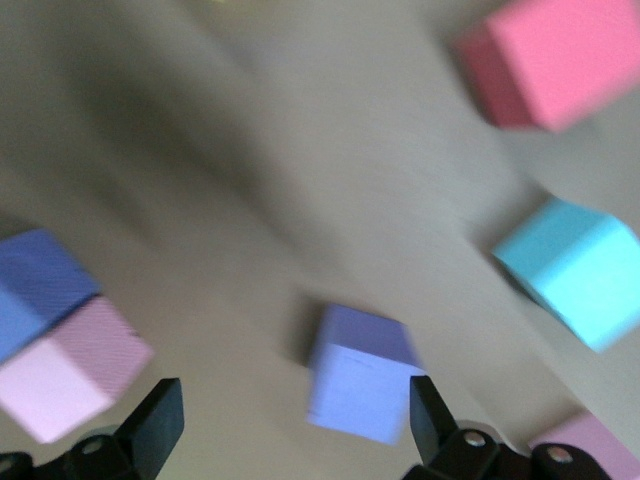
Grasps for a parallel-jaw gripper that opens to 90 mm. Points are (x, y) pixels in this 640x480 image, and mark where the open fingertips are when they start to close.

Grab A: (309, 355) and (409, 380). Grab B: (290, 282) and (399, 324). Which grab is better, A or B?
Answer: A

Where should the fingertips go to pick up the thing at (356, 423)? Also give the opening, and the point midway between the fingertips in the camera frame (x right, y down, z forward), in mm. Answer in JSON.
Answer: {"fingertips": [[304, 356], [414, 380]], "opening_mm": 82, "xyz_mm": [27, 92, 279]}

